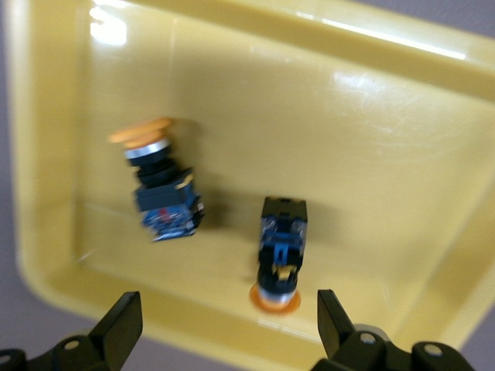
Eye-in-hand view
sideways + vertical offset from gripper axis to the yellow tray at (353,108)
The gripper should go 7.6 centimetres right and 10.5 centimetres up.
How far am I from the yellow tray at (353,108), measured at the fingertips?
13.5 centimetres, roughly.
